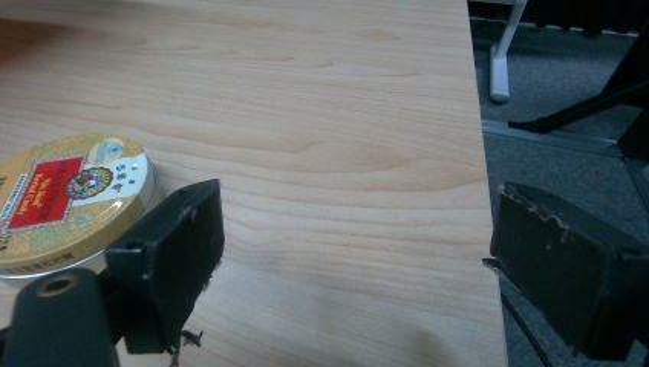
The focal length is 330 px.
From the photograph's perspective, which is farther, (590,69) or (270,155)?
(590,69)

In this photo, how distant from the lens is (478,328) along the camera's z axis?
11.9cm

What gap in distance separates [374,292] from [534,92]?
55.46 inches

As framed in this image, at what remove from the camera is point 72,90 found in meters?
0.230

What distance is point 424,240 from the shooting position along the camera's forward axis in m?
0.146

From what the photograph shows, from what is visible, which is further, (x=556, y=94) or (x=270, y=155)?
(x=556, y=94)

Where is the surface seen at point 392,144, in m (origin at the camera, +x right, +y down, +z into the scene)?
(0.040, -0.022, 0.192)

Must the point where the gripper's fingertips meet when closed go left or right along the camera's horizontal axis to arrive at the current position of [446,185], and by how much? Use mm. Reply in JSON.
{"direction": "right", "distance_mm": 53}

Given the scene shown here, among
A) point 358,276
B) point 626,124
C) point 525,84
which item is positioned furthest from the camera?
point 525,84

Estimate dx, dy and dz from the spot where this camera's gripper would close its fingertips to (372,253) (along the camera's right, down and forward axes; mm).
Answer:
(12, 23, 29)

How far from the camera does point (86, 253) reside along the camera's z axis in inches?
4.72

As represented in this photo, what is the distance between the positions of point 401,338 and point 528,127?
1190mm

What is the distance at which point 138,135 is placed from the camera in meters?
0.196

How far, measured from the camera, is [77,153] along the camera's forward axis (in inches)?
5.85

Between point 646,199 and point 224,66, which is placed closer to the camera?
point 224,66

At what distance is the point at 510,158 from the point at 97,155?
1072 millimetres

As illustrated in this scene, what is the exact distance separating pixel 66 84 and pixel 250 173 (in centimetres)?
17.1

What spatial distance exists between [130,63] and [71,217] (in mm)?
181

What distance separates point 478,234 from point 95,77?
275 mm

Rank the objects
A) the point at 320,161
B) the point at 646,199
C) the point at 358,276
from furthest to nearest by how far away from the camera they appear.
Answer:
the point at 646,199 → the point at 320,161 → the point at 358,276

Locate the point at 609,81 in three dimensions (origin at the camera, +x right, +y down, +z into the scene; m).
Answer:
(0.866, -0.307, 1.000)

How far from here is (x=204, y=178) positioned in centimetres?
17.1

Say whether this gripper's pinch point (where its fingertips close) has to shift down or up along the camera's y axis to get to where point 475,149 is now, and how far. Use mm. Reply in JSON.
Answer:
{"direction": "up", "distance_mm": 26}

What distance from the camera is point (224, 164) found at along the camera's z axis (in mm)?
179

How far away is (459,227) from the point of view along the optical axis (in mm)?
151

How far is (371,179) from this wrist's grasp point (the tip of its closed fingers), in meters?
0.062

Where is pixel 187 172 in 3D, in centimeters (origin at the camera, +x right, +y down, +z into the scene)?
(-7.2, -0.6, 17.4)
